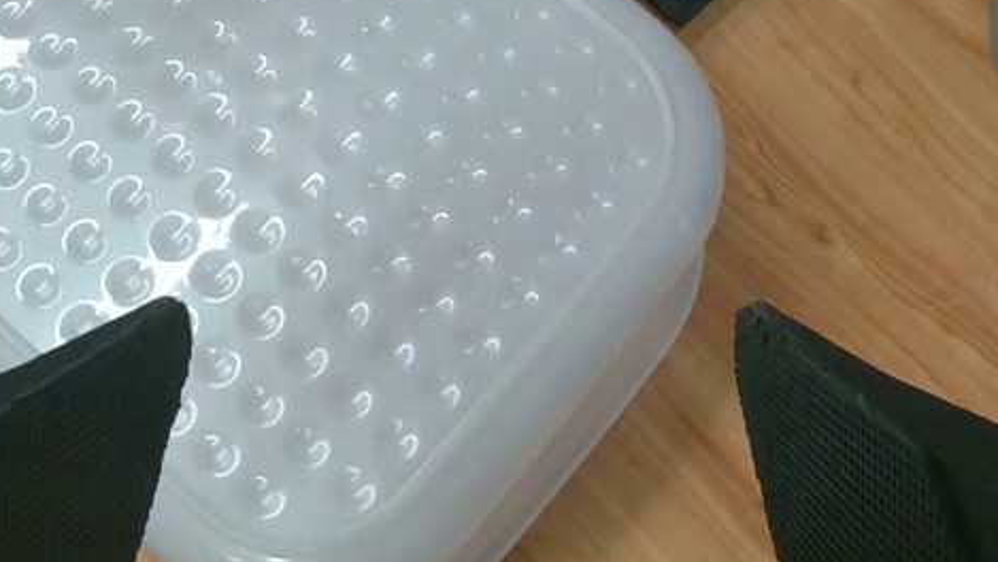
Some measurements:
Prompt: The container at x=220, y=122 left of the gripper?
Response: yes

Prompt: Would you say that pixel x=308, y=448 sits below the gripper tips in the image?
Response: Yes.

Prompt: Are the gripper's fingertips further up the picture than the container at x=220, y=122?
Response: No.

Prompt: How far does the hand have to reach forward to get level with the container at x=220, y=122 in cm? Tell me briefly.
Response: Something like 12.0 cm.

